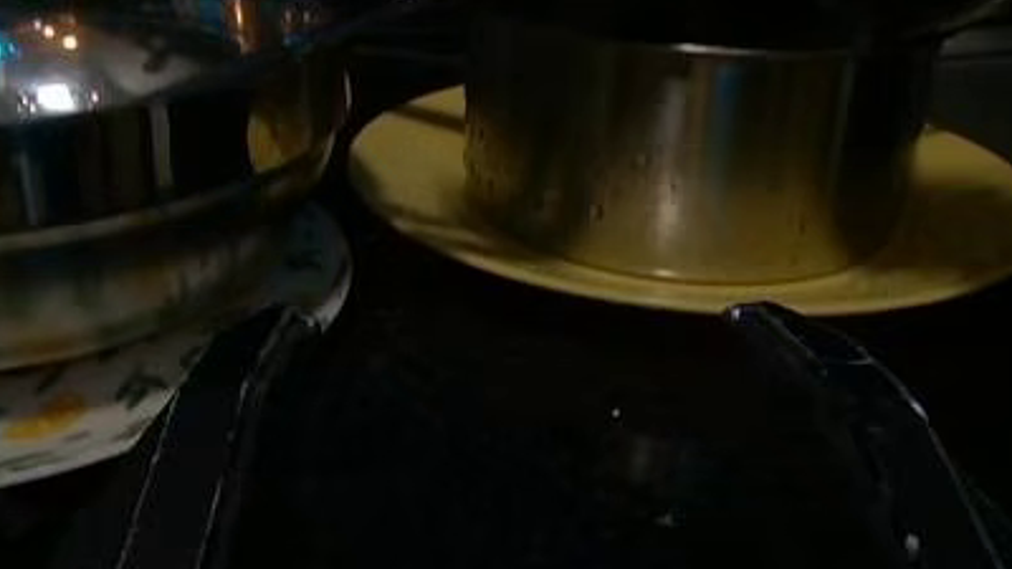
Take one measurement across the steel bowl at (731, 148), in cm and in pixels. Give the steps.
Real size ≈ 12.7 cm
Endpoints: (469, 105), (906, 178)
Size in the image = √((906 - 469)² + (178 - 105)²) = 443 px
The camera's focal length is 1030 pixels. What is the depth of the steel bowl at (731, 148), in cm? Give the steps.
Depth = focal length · real size / size in the image = 1030 · 12.7 / 443 = 29.5 cm
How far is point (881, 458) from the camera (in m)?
0.077
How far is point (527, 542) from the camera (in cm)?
18.8
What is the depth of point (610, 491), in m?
0.202
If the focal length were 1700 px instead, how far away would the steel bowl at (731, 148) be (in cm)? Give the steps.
Depth = focal length · real size / size in the image = 1700 · 12.7 / 443 = 48.7 cm
